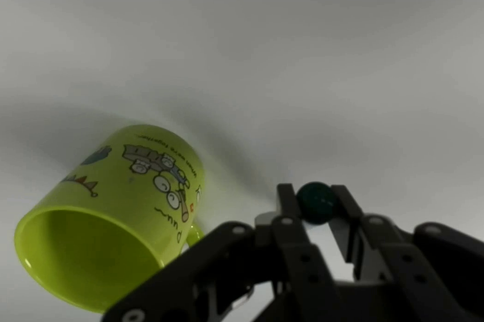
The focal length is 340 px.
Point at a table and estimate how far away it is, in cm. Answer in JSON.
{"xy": [394, 92], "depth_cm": 20.8}
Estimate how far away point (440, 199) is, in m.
0.25
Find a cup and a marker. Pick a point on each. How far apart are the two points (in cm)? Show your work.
Cup: at (116, 195), depth ≈ 17.8 cm
Marker: at (316, 203), depth ≈ 15.7 cm
Offset across the image ≈ 10.1 cm
Depth offset = 17.8 - 15.7 = 2.1 cm
Straight-line distance = sqrt(offset across the image^2 + depth offset^2) = sqrt(10.1^2 + 2.1^2) = 10.3 cm
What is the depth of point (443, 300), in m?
0.08
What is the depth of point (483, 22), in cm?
18.2
